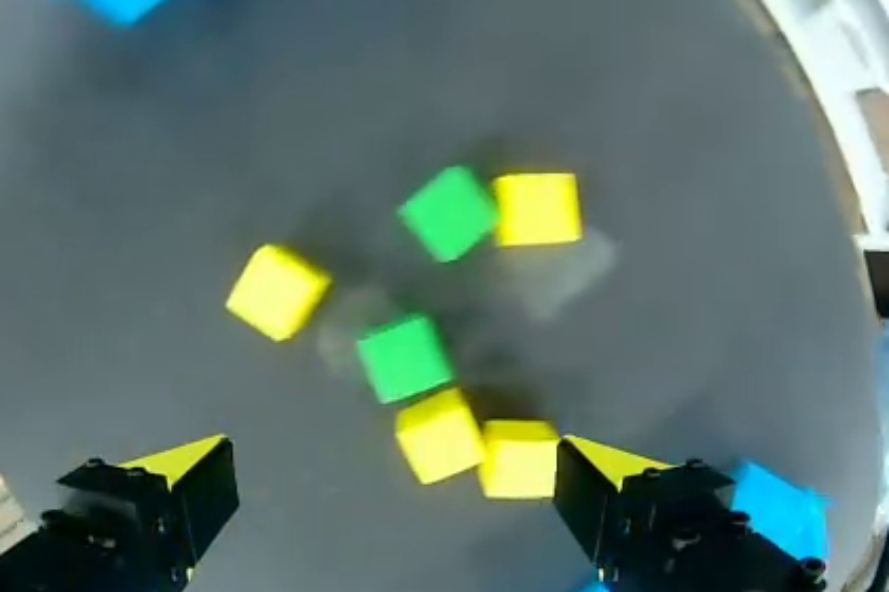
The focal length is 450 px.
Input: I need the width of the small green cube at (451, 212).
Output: Approximately 3.4cm
